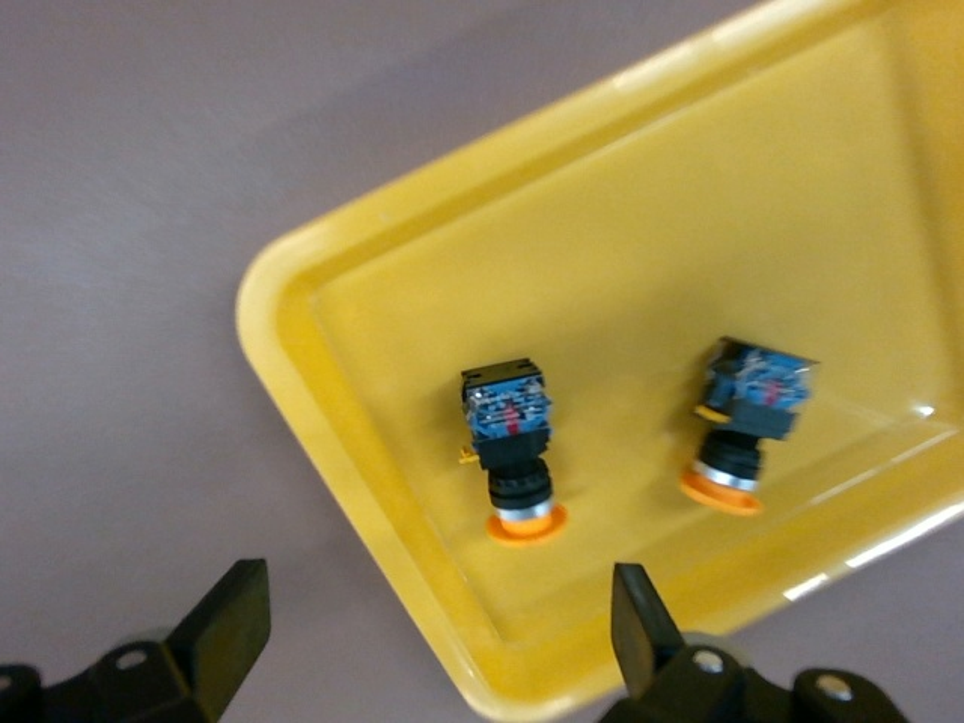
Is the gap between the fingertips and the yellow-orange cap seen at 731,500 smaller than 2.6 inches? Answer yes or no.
No.

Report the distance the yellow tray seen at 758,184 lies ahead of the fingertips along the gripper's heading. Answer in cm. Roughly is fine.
I'd say 12 centimeters.

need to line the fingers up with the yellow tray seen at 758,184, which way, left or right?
From what I can see, right.

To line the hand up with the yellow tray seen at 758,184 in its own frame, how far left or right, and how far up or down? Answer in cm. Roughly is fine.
Move the gripper 14 centimeters to the right and 13 centimeters up.

